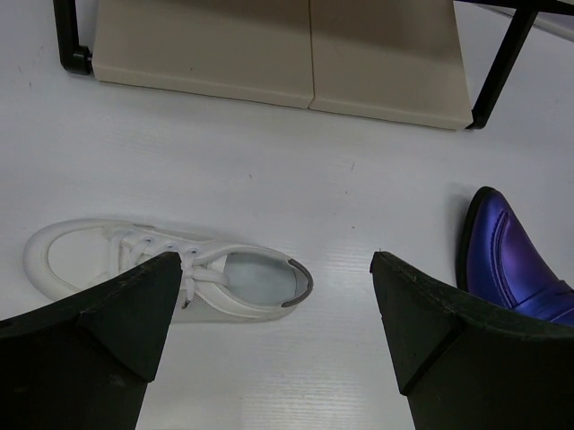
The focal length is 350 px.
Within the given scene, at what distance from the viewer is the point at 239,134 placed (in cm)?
39.2

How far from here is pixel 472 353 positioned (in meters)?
0.071

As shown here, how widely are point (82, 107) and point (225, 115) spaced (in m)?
0.143

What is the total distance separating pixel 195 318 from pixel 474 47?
22.21 inches

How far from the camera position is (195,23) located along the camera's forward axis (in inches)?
14.68

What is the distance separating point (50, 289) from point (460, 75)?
53.4 centimetres

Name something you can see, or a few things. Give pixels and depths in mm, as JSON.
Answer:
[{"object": "table", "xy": [260, 184], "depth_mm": 387}, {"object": "bottom board", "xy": [278, 49], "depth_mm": 398}]

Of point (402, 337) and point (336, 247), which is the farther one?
point (336, 247)

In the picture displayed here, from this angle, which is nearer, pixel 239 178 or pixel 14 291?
pixel 14 291

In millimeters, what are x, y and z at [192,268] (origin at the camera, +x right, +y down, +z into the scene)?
(-74, 37, 266)

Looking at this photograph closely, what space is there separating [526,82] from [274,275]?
0.523 meters

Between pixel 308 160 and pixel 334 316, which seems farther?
pixel 308 160

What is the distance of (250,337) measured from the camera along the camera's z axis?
1.147ft

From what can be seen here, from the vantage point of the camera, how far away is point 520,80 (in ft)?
1.824

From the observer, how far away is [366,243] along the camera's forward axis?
0.411 metres

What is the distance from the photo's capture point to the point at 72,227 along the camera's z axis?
28.3cm

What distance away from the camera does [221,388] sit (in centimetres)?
33.1

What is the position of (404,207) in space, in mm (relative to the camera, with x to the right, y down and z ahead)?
(143, -16, 437)
